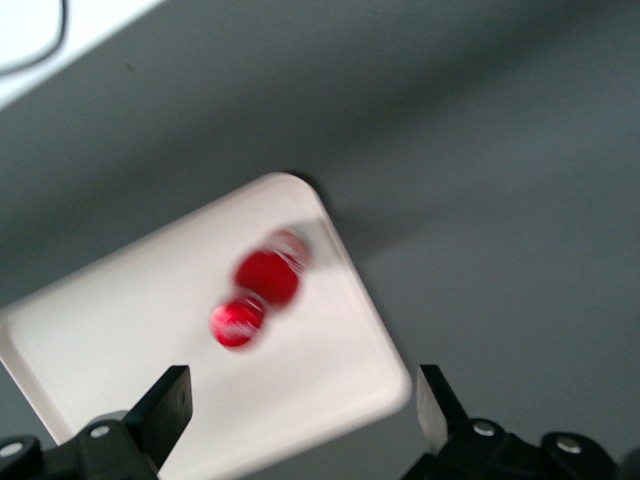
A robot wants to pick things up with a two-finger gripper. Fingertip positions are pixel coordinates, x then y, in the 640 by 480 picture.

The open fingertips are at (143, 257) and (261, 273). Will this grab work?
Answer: No

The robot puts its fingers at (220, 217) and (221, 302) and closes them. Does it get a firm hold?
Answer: No

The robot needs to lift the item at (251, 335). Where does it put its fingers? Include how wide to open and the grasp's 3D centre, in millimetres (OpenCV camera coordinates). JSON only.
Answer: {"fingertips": [[211, 287], [282, 330]], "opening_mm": 49, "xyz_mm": [-47, 41, 232]}

